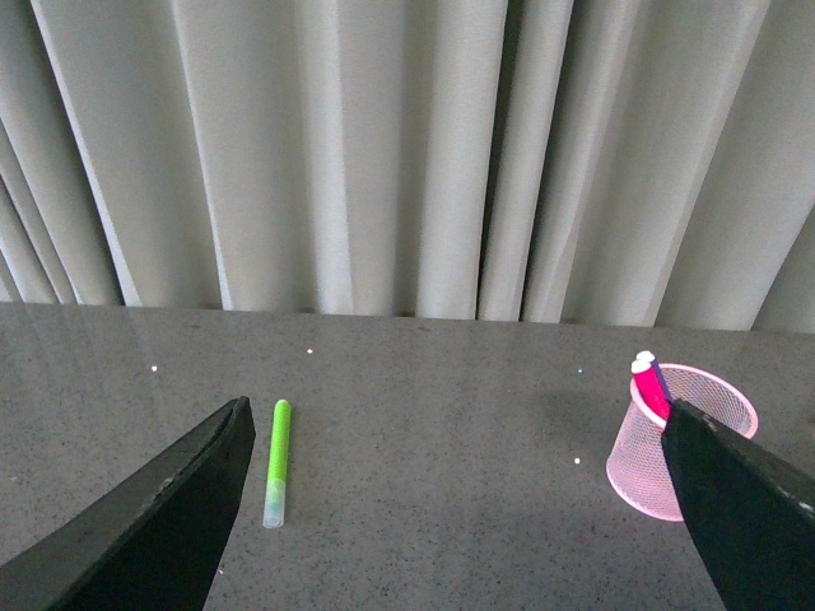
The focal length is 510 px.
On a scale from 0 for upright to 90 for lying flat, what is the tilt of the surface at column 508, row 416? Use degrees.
90
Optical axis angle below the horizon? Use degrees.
30
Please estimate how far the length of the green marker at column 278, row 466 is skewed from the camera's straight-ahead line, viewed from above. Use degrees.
10
